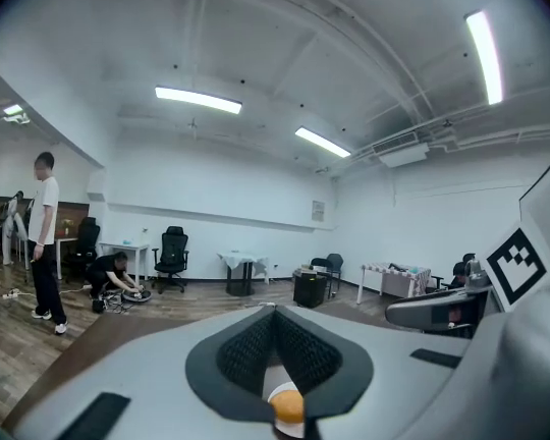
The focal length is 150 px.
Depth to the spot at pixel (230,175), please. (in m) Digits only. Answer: 3.59
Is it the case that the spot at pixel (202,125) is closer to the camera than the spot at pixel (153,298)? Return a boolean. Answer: false
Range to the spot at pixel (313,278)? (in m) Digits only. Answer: 2.58
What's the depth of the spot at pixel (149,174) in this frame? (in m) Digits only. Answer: 2.80
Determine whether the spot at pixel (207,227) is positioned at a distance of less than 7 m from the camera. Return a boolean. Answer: true
